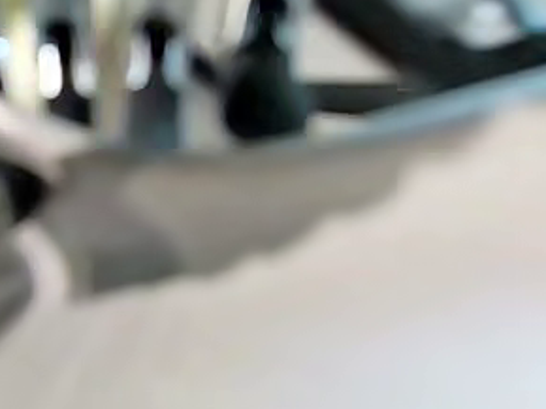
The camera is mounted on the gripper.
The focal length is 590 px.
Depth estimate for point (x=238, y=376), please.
approx. 10.2 cm

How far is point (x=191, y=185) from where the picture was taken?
approx. 10.6 cm

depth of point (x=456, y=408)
approx. 10.2 cm

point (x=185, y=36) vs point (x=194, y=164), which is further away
point (x=185, y=36)

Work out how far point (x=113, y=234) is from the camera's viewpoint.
approx. 10.8 cm

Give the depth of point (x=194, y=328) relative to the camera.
approx. 10.6 cm

